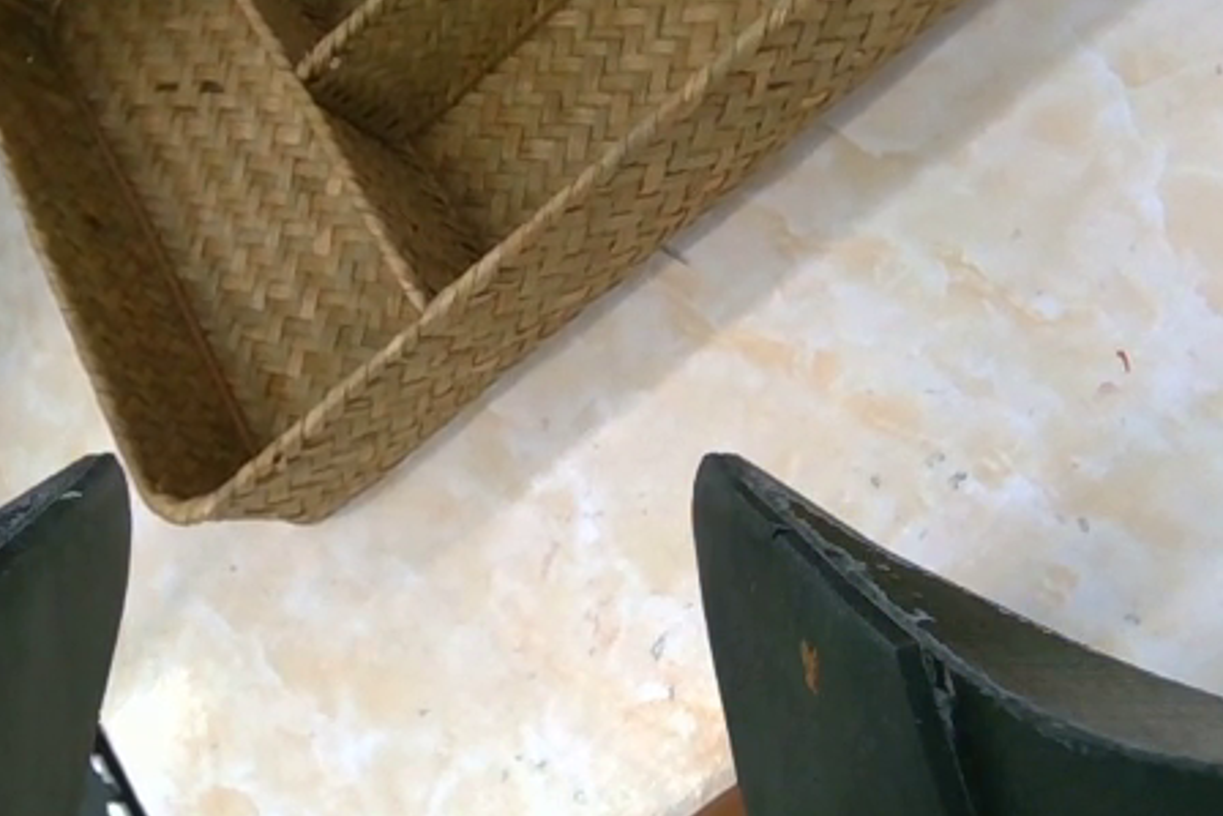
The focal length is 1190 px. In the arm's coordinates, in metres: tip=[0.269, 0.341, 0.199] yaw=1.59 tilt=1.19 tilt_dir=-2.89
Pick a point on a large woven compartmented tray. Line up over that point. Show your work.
Large woven compartmented tray: pixel (380, 61)
Spot straight below the gripper: (769, 555)
Offset right in the picture ≈ -0.090 m
Offset up in the picture ≈ 0.140 m
Picture right, in the arm's axes = (cos(yaw), sin(yaw)) = (cos(1.59), sin(1.59)) = (-0.019, 1.000)
Picture up, in the arm's axes = (-sin(yaw), cos(yaw)) = (-1.000, -0.019)
Move = offset right * picture right + offset up * picture up = -0.090 * (-0.019, 1.000) + 0.140 * (-1.000, -0.019) = (-0.138, -0.093) m
Goal = tip + move = (0.269, 0.341) + (-0.138, -0.093) = (0.131, 0.248) m
Length of the move = sqrt((-0.138)^2 + (-0.093)^2) = 0.166 m
Lined up before moving (within 0.02 m)? 0.166 >= 0.02, so no
